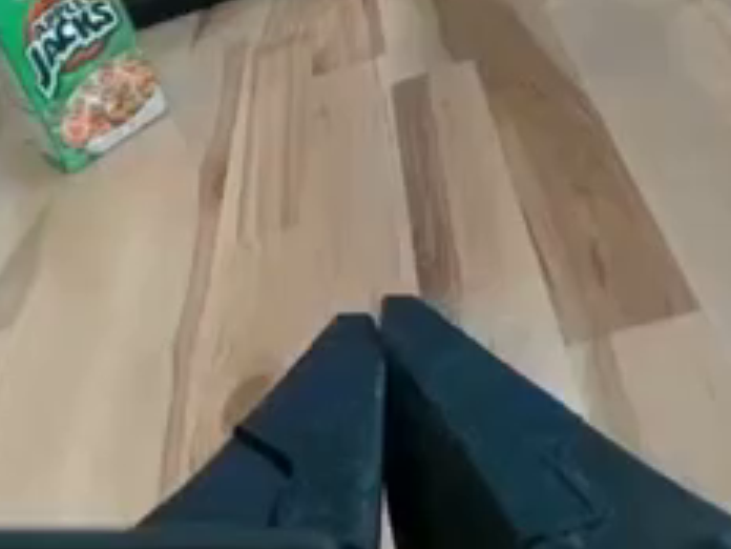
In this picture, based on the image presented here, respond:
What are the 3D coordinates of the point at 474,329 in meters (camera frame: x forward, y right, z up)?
(0.363, 0.037, -0.018)

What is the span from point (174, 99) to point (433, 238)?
0.857 feet

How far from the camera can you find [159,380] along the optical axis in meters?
0.39

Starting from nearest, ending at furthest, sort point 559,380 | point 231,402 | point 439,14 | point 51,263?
point 559,380 < point 231,402 < point 51,263 < point 439,14

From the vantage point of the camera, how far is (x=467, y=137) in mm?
469

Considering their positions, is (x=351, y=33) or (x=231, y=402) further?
(x=351, y=33)

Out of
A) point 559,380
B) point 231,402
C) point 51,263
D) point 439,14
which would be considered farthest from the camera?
point 439,14

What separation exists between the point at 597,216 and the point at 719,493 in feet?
0.45

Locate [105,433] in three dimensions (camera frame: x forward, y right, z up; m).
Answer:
(0.376, -0.096, -0.058)

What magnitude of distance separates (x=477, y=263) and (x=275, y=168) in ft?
0.48

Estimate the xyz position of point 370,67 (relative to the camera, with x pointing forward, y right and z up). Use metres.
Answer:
(0.563, 0.002, 0.116)

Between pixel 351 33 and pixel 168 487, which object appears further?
pixel 351 33

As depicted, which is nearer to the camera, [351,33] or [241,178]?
[241,178]

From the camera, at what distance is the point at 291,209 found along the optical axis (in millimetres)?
466

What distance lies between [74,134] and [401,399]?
1.686 ft

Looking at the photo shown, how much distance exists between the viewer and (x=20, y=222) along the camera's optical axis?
0.54m

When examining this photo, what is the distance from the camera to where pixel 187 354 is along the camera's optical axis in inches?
15.76

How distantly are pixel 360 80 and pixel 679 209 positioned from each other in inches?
8.71

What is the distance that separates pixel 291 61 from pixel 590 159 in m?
0.24

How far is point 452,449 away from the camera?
0.07m

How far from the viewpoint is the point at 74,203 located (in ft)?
1.76

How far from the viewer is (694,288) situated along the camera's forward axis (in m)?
0.35

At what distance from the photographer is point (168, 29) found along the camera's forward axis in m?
0.72
